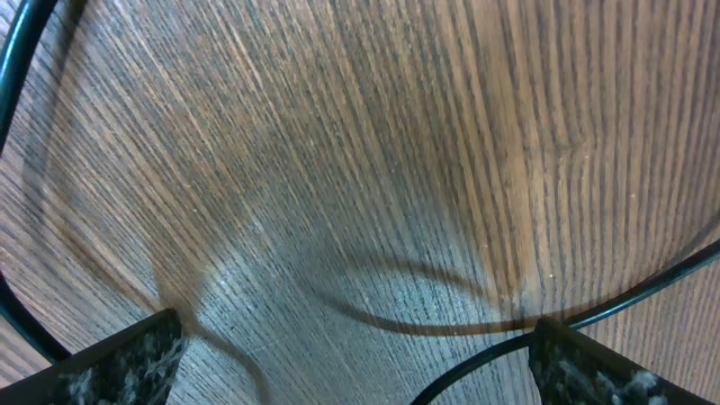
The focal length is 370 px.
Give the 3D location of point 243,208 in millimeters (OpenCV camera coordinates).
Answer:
(-26, 1, 82)

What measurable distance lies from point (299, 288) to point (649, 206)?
0.093 metres

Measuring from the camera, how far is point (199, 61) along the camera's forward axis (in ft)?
0.216

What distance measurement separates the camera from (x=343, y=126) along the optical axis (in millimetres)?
74

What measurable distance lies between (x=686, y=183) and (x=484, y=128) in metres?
0.058

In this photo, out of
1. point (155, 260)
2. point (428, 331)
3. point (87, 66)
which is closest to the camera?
point (87, 66)

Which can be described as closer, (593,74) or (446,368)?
(593,74)

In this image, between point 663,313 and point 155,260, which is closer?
point 155,260

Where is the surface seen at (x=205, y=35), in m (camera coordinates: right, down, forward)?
(-0.027, -0.030, 0.064)

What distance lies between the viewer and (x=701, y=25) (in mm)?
71

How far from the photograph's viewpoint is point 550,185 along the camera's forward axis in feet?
0.283

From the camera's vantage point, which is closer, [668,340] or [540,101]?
[540,101]

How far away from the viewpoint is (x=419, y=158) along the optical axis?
0.079 meters

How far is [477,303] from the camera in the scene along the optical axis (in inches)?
4.11

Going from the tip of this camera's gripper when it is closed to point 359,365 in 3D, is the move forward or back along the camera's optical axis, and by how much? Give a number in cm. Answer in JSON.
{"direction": "forward", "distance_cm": 1.8}

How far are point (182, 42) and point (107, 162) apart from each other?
3.0cm

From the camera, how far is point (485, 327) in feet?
0.361

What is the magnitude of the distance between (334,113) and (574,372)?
74mm

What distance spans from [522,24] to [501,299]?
0.237 ft

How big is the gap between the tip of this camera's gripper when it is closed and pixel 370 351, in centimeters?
1.9

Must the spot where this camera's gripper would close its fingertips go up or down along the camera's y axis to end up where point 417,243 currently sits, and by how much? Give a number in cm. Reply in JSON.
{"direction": "up", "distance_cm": 2.4}

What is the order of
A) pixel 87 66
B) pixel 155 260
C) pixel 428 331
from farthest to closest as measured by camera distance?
1. pixel 428 331
2. pixel 155 260
3. pixel 87 66

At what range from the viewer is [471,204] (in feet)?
0.285

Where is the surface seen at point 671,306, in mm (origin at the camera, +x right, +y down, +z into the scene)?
(98, 33, 114)

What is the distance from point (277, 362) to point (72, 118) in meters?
0.081

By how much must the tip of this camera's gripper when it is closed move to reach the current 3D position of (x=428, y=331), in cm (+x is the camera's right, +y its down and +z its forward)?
(2.1, 0.4, 1.3)

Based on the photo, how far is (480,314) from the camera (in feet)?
0.351
